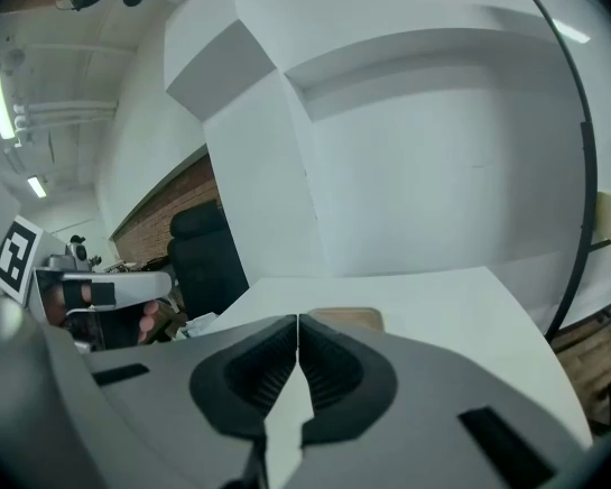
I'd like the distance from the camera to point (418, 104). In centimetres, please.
41.0 centimetres

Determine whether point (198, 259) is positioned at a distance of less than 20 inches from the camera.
nope

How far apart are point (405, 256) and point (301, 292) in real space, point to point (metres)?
0.438 metres

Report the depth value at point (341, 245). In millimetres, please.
720 millimetres

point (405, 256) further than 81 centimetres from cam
nope

